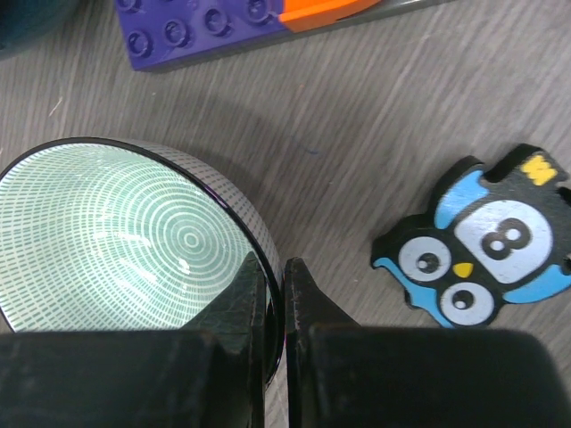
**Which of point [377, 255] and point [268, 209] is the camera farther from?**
Point [268, 209].

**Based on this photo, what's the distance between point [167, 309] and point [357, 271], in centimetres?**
8.3 cm.

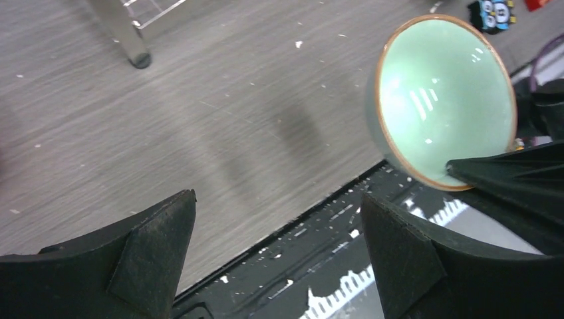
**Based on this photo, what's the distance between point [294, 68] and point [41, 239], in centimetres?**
34.1 cm.

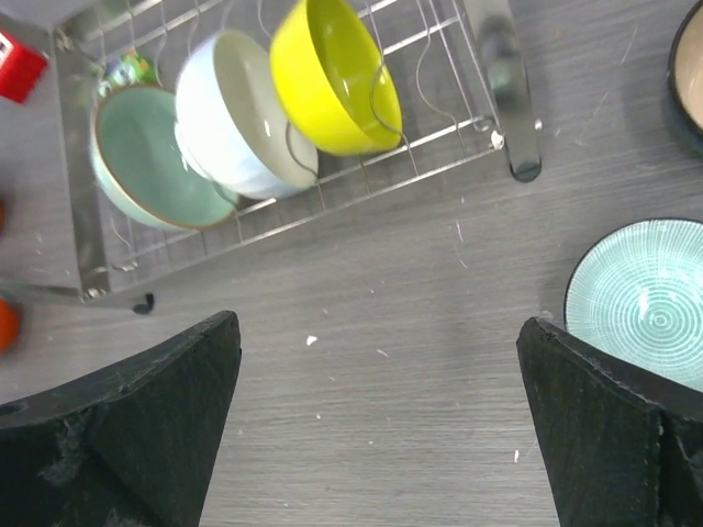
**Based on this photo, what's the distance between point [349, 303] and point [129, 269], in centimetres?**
24.9 cm.

